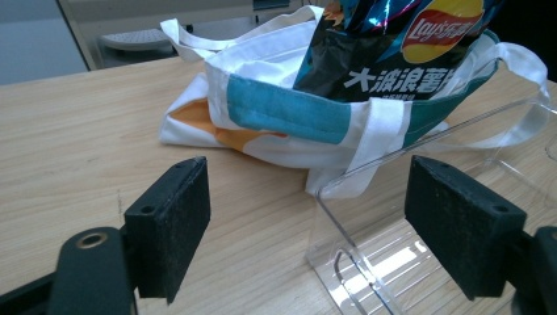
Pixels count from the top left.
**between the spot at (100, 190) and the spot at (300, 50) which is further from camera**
the spot at (300, 50)

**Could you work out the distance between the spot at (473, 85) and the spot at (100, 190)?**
345 mm

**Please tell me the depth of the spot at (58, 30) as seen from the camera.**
1112 mm

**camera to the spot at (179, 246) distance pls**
77 mm

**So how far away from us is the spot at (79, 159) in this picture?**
294 mm

